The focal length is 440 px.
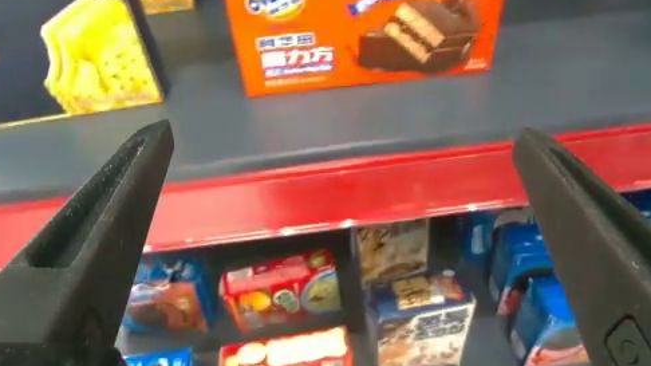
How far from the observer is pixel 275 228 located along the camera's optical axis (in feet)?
0.867

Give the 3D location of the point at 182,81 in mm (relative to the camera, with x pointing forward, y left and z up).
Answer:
(315, 104, 75)

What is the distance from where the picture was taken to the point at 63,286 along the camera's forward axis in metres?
0.072

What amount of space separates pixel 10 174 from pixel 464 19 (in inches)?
11.40

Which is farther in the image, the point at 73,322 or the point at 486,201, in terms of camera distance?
the point at 486,201

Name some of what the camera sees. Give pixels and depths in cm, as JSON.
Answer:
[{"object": "orange box", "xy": [365, 6], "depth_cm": 26.1}]

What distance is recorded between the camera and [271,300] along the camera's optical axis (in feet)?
1.880

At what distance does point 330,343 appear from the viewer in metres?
0.493

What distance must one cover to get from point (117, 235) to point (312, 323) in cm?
53.5

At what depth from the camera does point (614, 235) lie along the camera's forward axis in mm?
88

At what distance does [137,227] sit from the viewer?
0.099m

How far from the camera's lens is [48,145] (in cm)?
26.7

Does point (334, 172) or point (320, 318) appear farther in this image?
point (320, 318)

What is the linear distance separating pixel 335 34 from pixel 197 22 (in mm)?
185

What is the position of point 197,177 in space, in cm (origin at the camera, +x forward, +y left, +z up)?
(24.4, 7.2, 0.4)

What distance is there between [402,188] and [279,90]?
0.105m

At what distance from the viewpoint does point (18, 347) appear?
0.061m
